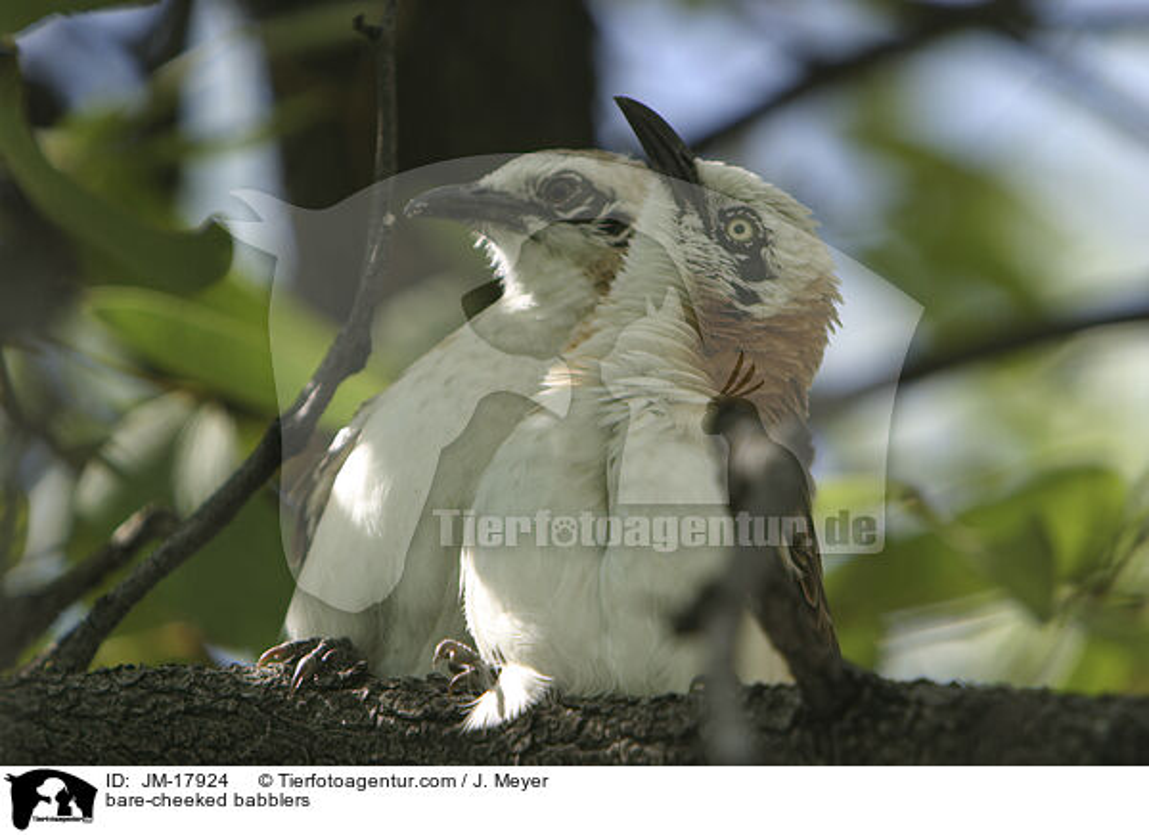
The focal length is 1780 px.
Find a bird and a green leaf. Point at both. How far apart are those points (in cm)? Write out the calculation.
Bird: pixel (648, 443), depth ≈ 36.1 cm
Green leaf: pixel (228, 345), depth ≈ 44.8 cm
Offset across the image ≈ 10.5 cm
Depth offset = 44.8 − 36.1 = 8.7 cm
Straight-line distance = √(offset across the image² + depth offset²) = √(10.5² + 8.7²) = 13.6 cm
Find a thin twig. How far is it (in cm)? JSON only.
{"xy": [766, 565], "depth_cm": 31.3}
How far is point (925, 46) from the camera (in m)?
0.51
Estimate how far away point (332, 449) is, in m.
0.44
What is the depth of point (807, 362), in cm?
39.2
